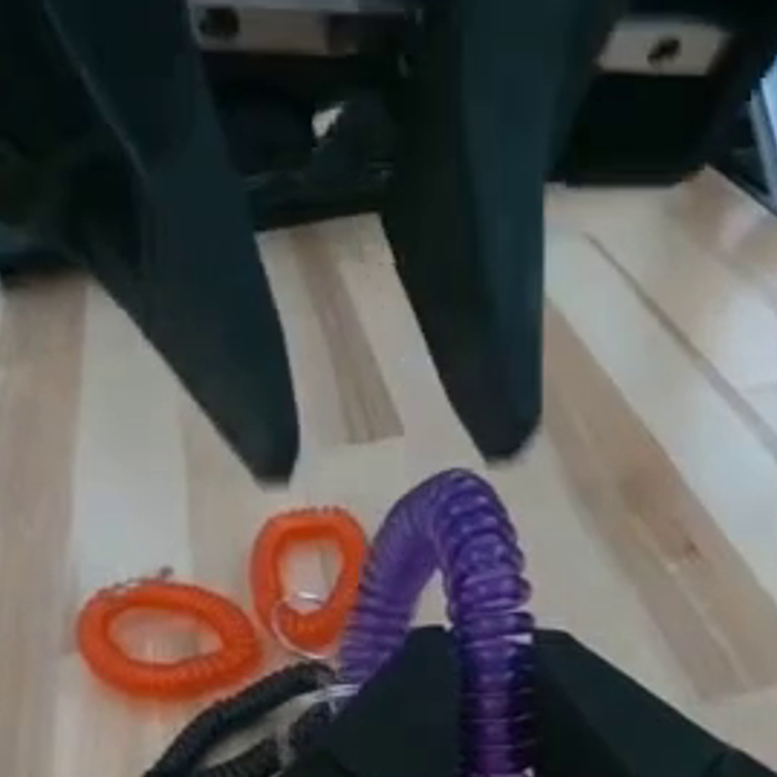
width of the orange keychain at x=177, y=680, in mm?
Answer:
58 millimeters.
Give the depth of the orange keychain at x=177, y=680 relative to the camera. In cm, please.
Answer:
28.8 centimeters.
